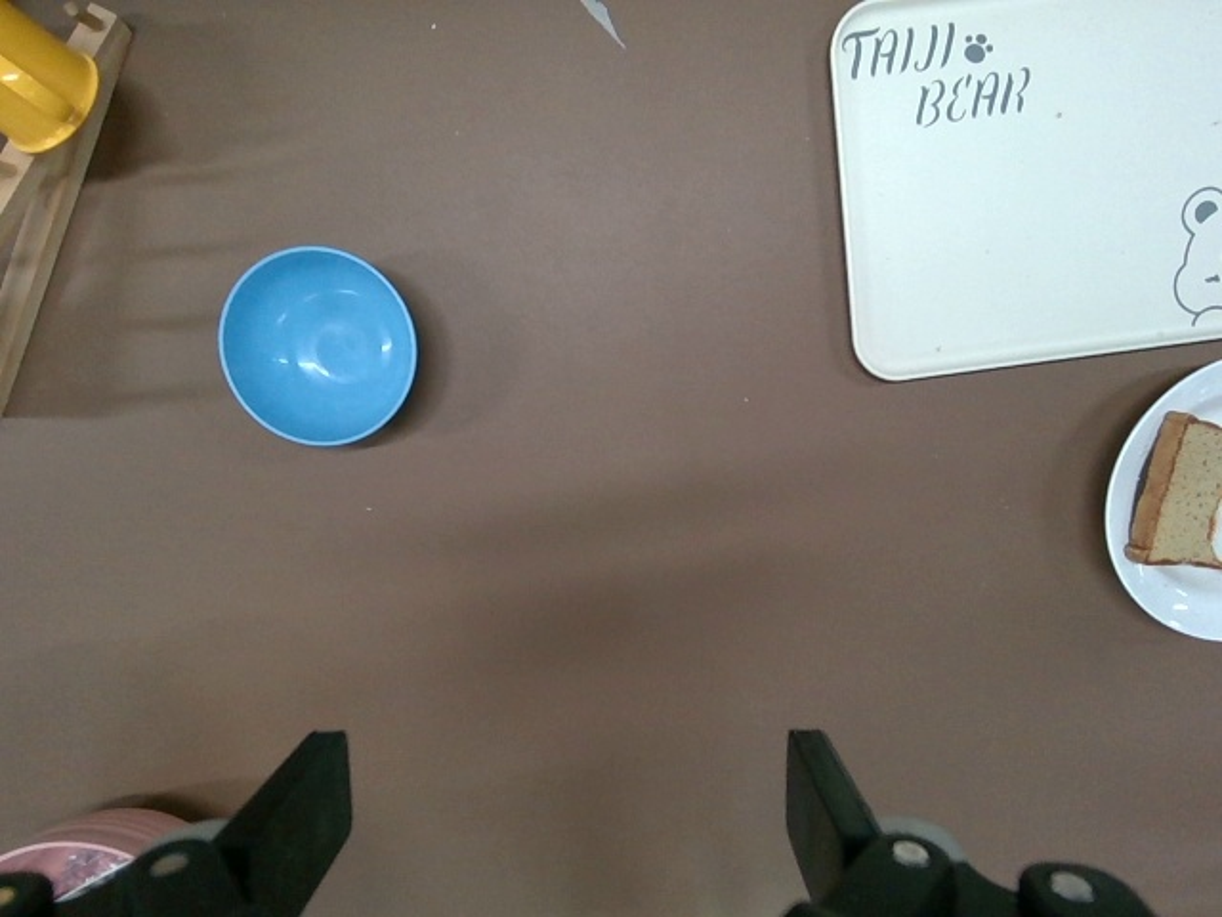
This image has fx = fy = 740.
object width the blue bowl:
13.2 centimeters
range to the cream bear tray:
52.9 centimeters
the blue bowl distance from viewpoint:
53.7 centimeters
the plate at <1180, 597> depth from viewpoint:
57.1 centimeters
